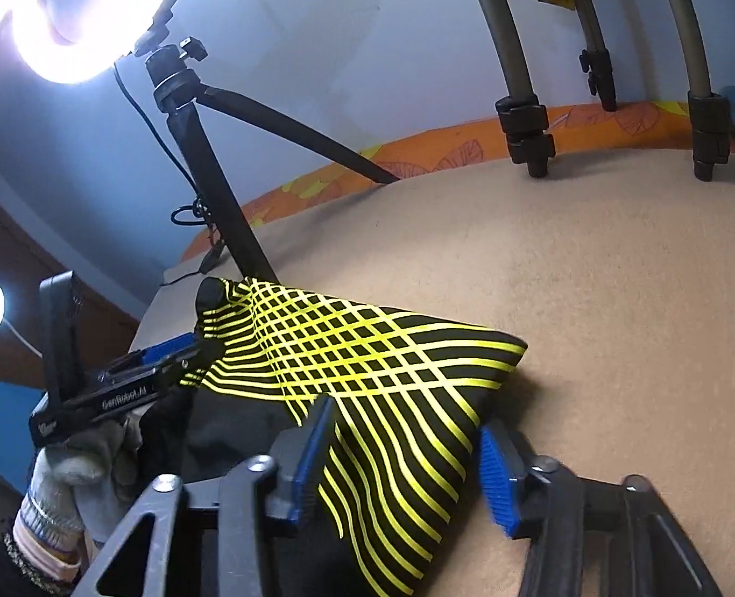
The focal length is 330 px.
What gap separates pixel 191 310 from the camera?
1.146 feet

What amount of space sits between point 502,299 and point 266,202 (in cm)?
35.8

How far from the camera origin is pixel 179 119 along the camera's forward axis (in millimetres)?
163

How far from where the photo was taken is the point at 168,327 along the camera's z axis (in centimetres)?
38.1

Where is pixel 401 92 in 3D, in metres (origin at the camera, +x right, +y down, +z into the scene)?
(0.026, -0.183, 0.250)

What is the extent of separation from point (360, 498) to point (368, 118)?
0.308 metres

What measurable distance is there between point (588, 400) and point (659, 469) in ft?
0.124

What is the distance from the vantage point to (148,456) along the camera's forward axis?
0.215 m

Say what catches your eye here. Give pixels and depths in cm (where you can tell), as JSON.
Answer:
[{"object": "ring light", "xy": [84, 11]}, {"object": "pants", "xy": [370, 360], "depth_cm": 12.7}]

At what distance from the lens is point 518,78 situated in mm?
127

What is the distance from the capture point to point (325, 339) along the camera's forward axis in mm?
148

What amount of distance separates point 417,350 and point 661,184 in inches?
6.26

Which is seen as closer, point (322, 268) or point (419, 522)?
point (419, 522)

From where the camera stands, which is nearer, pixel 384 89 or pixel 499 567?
pixel 499 567

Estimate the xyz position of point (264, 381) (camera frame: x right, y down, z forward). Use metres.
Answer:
(-0.060, 0.047, 0.180)

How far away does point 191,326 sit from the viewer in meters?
0.323

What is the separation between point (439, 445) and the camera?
0.096 metres

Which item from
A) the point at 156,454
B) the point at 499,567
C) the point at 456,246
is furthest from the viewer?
the point at 156,454
